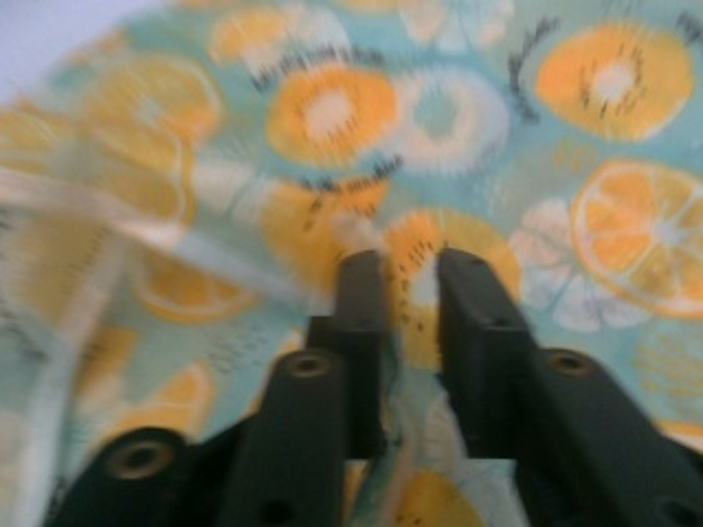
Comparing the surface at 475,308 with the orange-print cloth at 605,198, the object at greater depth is the orange-print cloth at 605,198.
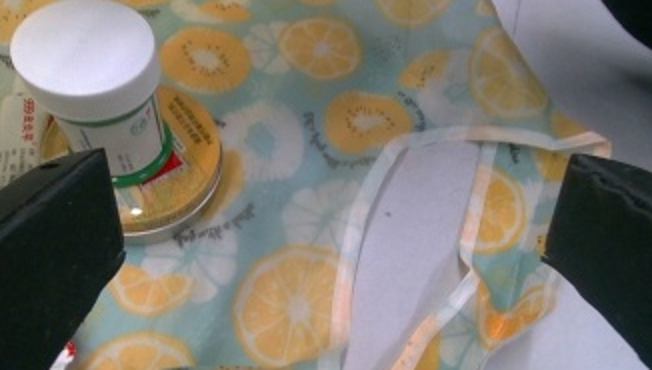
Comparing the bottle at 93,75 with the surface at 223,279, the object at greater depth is the surface at 223,279.
